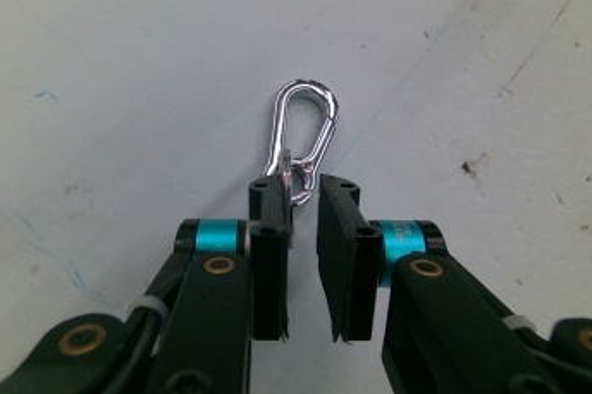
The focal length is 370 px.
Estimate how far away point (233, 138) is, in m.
0.13
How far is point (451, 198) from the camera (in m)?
0.14
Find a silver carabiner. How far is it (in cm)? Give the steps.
Pixel: (308, 90)
Endpoints: (273, 138), (325, 146)
Size in the image = sqrt((325 - 273)^2 + (146 - 138)^2) = 53 px
Physical size ≈ 1.9 cm
Distance from the camera = focal length * physical size / size in the image = 370 * 1.9 / 53 = 13.3 cm
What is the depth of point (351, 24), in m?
0.15
